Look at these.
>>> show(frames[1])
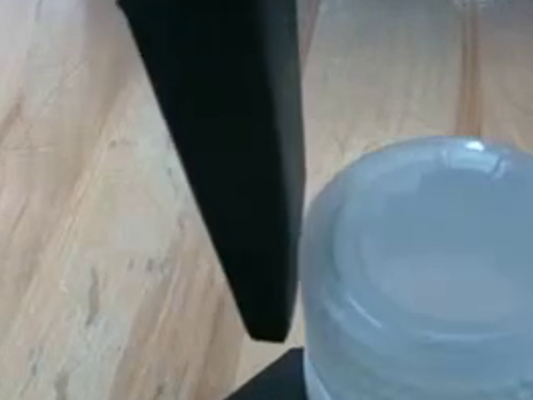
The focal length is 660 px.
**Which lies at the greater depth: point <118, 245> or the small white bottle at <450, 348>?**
Point <118, 245>

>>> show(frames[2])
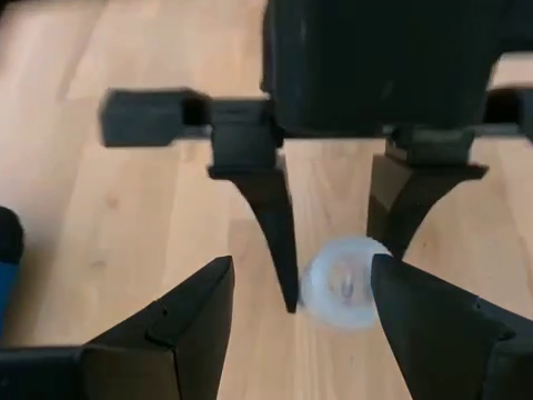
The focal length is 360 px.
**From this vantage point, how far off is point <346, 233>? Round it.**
25 centimeters

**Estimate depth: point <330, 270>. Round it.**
14 centimeters

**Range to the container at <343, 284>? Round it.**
14 centimeters

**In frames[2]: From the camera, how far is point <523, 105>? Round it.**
12 centimeters

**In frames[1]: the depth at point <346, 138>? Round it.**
16 centimeters

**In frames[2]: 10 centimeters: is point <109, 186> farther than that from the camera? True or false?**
True

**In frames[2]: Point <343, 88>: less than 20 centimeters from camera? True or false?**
True

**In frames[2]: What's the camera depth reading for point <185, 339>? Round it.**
6 centimeters

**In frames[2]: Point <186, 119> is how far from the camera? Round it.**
14 centimeters

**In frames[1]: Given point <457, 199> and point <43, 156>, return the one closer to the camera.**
Point <457, 199>

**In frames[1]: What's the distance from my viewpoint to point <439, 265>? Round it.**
6 centimeters

